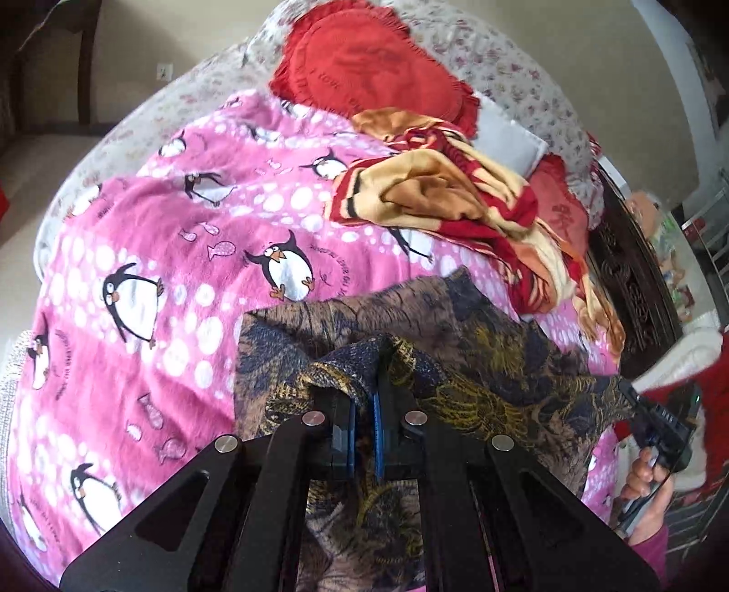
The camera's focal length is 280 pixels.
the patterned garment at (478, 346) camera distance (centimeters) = 21.1
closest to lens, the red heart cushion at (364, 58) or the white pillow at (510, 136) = red heart cushion
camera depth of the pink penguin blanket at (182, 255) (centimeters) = 15.0
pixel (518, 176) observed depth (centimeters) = 26.1
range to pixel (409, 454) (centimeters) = 7.0
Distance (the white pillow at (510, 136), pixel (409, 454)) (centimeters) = 73.5
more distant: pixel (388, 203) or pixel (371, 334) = pixel (388, 203)
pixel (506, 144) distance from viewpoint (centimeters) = 53.6
